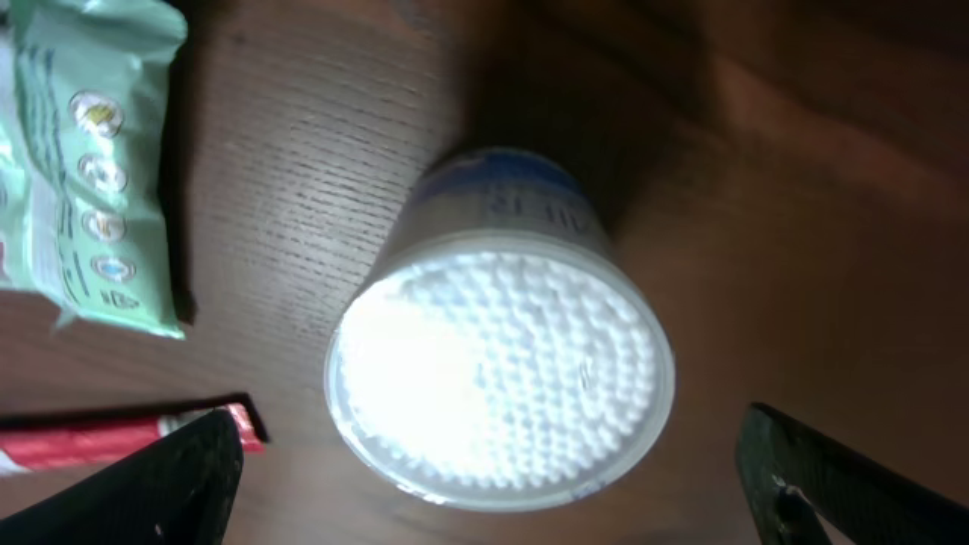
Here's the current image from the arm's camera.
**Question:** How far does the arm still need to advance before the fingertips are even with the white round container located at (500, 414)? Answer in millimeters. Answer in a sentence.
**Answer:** Looking down the gripper's axis, the fingertips are behind the white round container located at (500, 414) by 20mm.

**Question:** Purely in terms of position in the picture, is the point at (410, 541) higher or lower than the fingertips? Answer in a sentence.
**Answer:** In the picture, the point at (410, 541) appears lower than the fingertips.

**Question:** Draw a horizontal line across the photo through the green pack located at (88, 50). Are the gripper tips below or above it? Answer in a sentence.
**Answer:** In the photo, the gripper tips are below the green pack located at (88, 50).

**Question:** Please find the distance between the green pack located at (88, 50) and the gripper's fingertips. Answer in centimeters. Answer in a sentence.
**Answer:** The distance from the fingertips to the green pack located at (88, 50) is 14.2cm.

